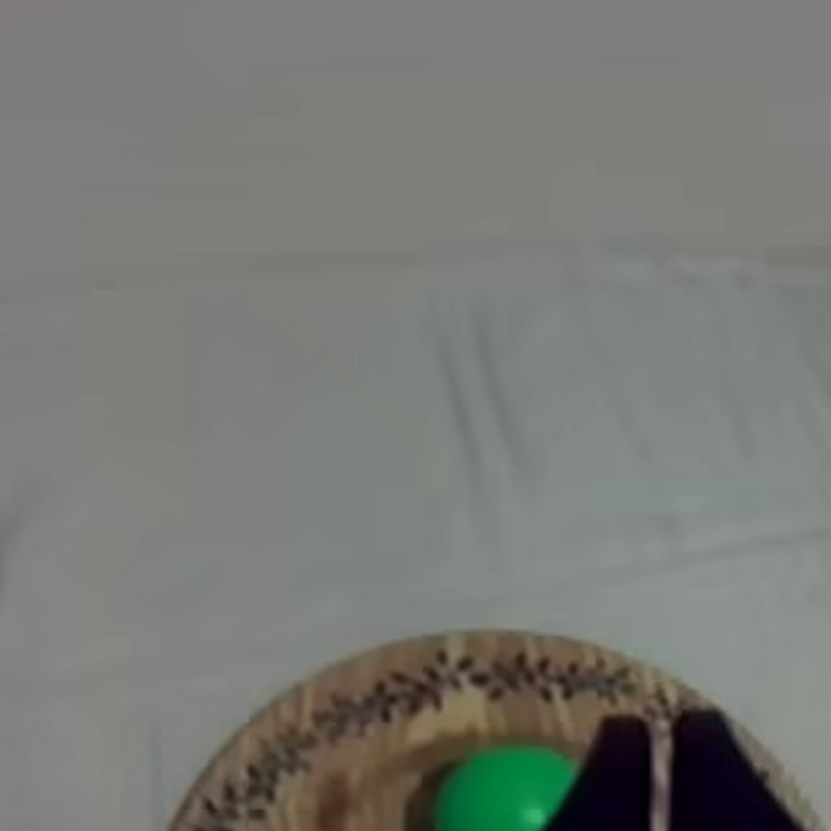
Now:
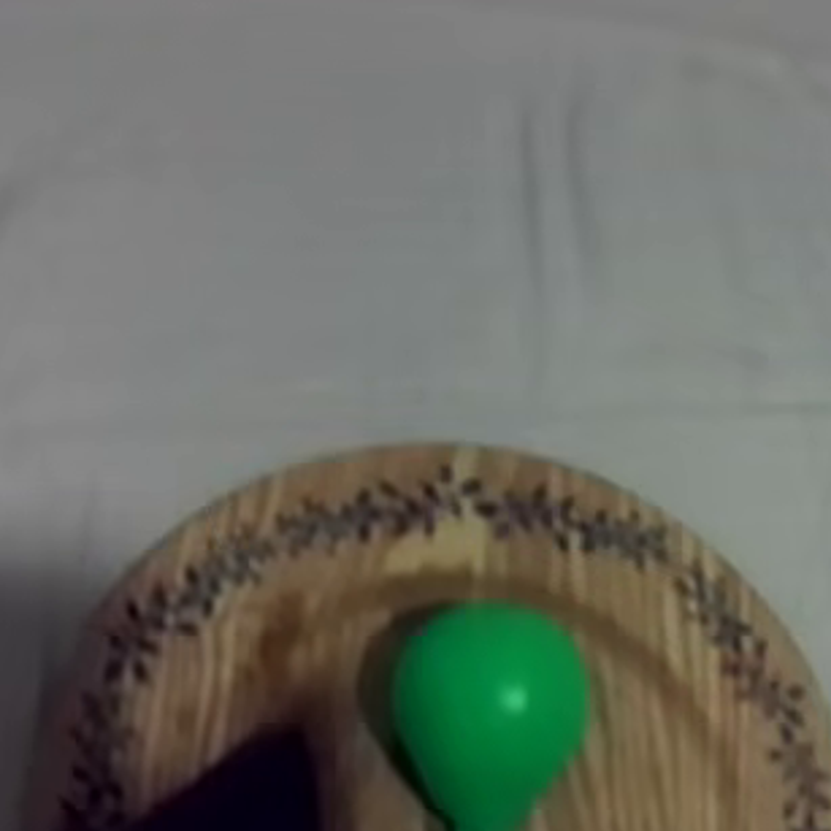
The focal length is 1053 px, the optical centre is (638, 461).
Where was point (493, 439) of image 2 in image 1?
[474, 624]
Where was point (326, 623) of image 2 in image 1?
[369, 792]
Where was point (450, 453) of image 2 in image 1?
[442, 641]
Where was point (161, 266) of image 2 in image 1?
[174, 527]
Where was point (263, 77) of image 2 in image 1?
[224, 356]
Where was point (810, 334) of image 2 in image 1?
[717, 487]
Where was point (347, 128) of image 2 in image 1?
[302, 389]
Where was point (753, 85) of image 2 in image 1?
[629, 287]
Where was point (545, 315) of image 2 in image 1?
[495, 516]
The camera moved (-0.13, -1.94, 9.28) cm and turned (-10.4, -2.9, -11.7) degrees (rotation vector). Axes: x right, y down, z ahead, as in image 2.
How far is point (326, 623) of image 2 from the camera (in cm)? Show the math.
Match in image 1: (369, 792)
Lens distortion: too large to triangulate
Depth by eye ≈ 38.3 cm
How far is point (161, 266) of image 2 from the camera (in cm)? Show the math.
Match in image 1: (174, 527)
Lens distortion: too large to triangulate
Depth by eye ≈ 40.3 cm
